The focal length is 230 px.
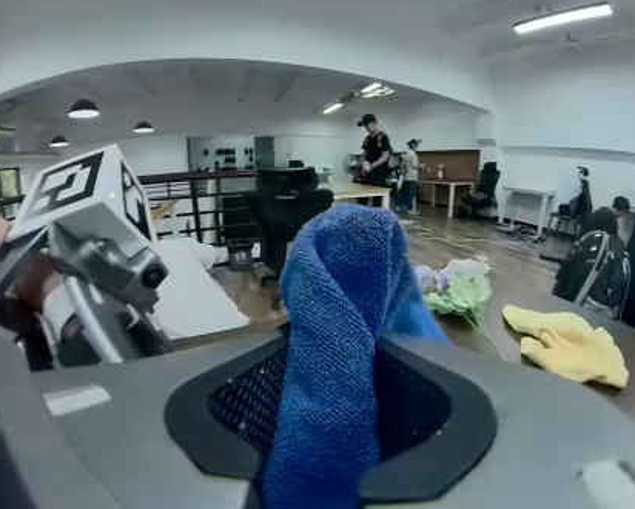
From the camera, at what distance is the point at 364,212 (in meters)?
0.098

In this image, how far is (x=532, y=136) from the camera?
2603 millimetres

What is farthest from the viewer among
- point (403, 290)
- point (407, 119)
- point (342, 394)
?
point (407, 119)

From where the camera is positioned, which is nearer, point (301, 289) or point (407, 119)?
point (301, 289)

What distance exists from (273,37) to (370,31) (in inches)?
49.64

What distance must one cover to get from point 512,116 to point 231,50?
446.3 cm

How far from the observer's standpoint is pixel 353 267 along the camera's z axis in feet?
0.307

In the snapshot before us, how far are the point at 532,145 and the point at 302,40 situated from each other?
153.28 inches

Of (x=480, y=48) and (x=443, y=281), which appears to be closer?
(x=443, y=281)

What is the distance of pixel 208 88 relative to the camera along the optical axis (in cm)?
388.8

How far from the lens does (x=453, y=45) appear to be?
240.2 centimetres

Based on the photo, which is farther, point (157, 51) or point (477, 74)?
point (477, 74)

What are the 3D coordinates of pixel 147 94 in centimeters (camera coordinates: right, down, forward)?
(-359.1, -308.7, 352.1)

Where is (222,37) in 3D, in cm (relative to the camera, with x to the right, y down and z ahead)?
(-100.9, -209.7, 164.6)

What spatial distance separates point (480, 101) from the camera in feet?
9.640

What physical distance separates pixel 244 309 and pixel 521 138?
4.774 metres

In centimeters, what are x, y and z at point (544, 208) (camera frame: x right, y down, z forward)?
(347.5, -57.2, 258.0)

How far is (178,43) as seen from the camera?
60.37 inches

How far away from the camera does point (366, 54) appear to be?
2.149 m

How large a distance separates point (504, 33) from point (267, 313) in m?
4.936

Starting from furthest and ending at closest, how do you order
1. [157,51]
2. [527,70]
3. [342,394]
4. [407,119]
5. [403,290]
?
[407,119] → [527,70] → [157,51] → [403,290] → [342,394]

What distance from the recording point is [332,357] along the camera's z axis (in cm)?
8.4

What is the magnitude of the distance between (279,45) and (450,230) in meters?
3.437
